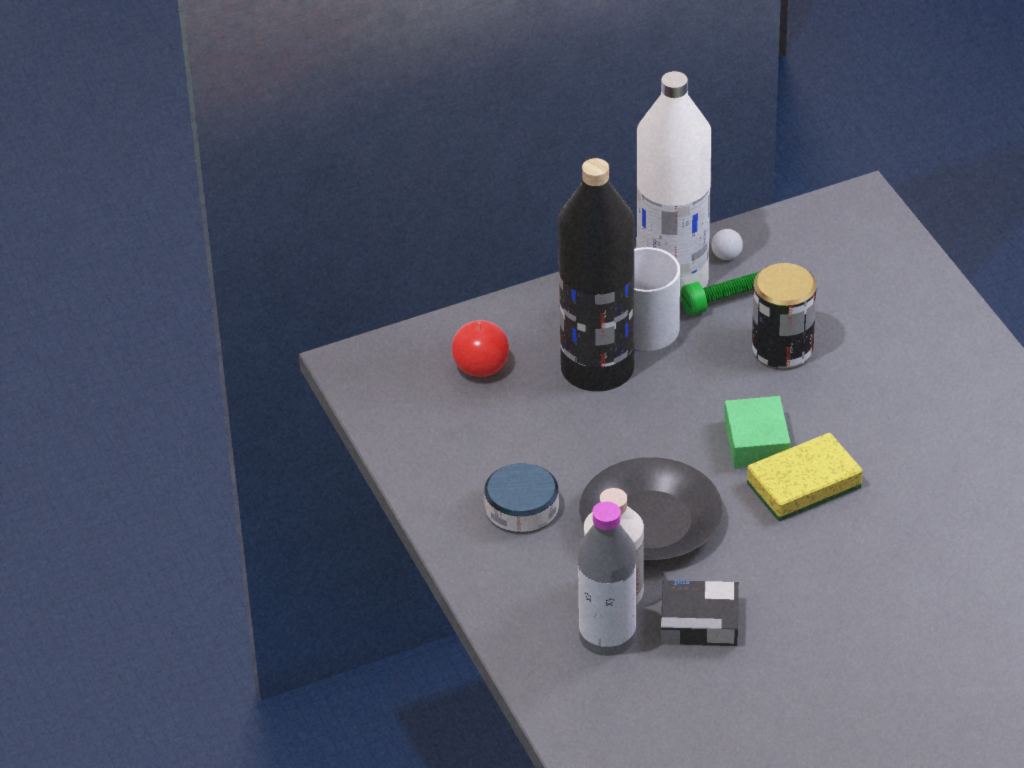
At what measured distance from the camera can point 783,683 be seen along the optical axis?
380.9 centimetres

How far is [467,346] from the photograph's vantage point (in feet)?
13.56

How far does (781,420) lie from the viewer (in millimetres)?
4057

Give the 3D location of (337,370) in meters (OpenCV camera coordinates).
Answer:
(-0.209, -0.016, 4.187)

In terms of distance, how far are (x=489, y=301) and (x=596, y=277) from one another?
0.28 metres

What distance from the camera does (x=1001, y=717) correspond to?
3.77 m

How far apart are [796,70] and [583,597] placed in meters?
2.44

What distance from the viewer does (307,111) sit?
4369 millimetres

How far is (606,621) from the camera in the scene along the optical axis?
3.81 metres

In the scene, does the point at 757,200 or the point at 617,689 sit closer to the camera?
the point at 617,689

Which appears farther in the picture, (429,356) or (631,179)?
(631,179)

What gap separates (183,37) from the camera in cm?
422.9

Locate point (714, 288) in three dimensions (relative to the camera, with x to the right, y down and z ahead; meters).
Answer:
(0.246, -0.116, 4.237)

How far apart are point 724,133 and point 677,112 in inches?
24.54

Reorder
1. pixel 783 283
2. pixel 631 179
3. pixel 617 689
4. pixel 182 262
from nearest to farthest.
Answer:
pixel 617 689
pixel 783 283
pixel 631 179
pixel 182 262

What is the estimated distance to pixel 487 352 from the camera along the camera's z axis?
13.548ft

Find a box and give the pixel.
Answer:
[755,429]

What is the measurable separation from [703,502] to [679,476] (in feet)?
0.16
